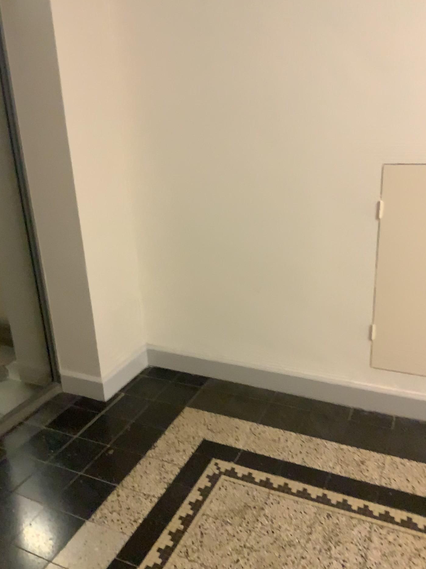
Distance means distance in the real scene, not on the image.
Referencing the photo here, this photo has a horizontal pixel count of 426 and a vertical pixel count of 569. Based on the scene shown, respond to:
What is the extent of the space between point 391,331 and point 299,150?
96cm

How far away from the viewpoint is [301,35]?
2110 millimetres

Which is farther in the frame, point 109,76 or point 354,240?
point 109,76

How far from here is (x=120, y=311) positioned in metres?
2.73

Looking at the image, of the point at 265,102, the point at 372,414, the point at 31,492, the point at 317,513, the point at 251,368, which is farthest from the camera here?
the point at 251,368

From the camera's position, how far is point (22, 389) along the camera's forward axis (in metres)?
2.93

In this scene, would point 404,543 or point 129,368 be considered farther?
point 129,368

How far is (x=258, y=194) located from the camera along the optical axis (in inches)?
95.8

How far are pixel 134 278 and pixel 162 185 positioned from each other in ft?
1.82

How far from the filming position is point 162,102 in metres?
2.52

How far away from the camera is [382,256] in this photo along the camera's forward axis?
2251mm

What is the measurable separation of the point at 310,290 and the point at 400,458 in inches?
33.7

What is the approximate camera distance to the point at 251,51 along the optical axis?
2.23 meters

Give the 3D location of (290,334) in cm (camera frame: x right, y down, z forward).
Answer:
(41, 26, 260)

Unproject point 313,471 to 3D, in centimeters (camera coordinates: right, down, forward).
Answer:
(43, 81, 213)

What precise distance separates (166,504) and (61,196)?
1.50 m

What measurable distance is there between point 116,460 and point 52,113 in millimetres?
1638

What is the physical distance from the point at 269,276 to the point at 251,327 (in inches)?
12.7

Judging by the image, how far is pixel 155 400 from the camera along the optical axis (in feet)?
8.93

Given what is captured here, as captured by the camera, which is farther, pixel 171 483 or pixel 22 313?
pixel 22 313

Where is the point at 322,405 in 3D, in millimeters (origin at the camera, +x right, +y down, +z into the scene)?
(572, 631, 2574)

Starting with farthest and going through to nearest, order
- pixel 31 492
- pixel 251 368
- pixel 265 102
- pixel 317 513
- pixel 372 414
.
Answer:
1. pixel 251 368
2. pixel 372 414
3. pixel 265 102
4. pixel 31 492
5. pixel 317 513

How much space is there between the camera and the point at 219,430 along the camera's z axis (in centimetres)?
244
